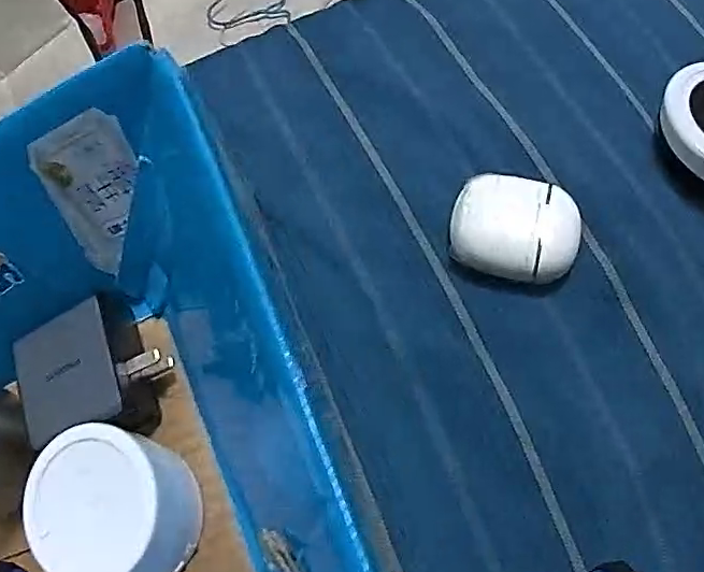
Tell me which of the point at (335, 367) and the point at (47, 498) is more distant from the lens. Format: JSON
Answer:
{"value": "point at (335, 367)"}
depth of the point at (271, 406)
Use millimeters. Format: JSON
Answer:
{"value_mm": 184}
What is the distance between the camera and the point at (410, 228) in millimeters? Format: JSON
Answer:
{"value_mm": 306}
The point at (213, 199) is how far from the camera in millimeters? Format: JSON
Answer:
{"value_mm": 196}
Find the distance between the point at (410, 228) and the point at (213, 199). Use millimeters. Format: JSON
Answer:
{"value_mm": 130}
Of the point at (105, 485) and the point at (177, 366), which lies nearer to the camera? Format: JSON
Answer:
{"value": "point at (105, 485)"}
